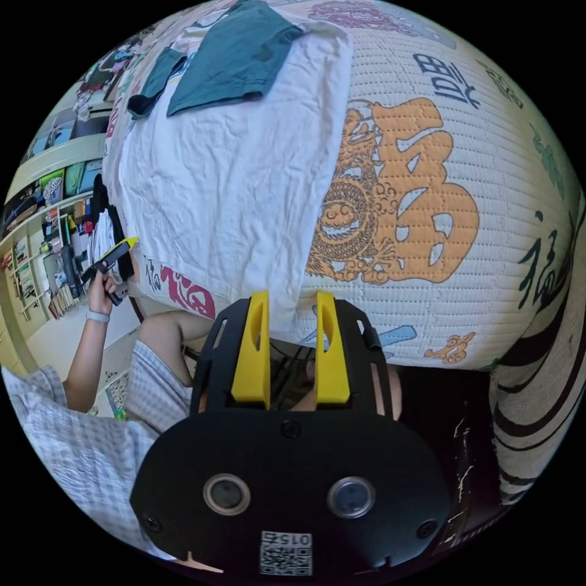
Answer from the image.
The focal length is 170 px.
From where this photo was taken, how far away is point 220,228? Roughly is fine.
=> The depth is 17 centimeters.
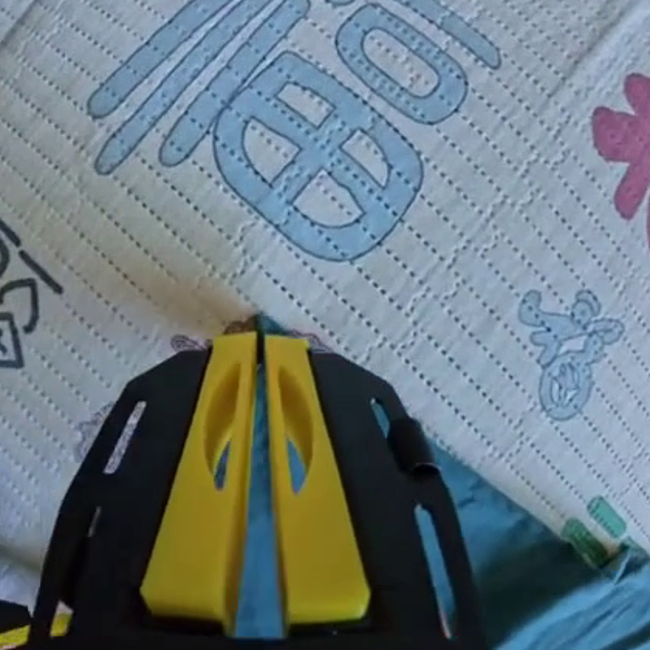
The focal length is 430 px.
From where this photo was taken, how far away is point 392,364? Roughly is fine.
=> The depth is 15 centimeters.
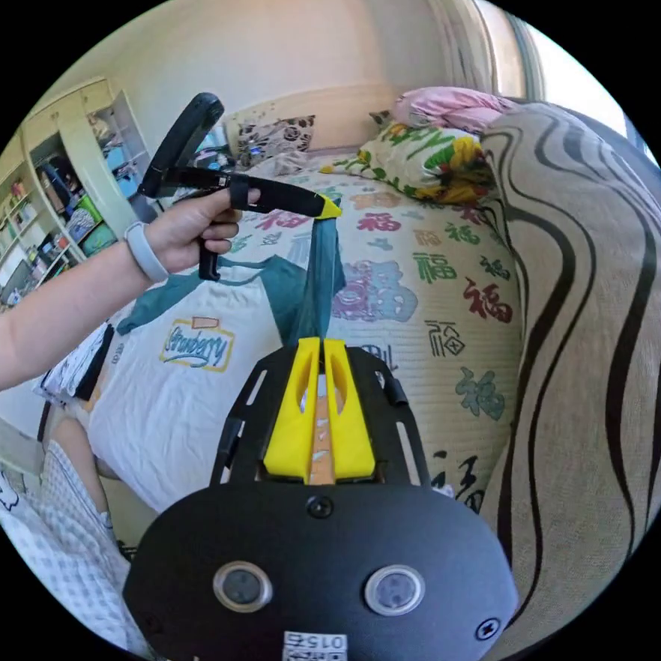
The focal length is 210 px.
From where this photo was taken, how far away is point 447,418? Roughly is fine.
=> The depth is 22 centimeters.
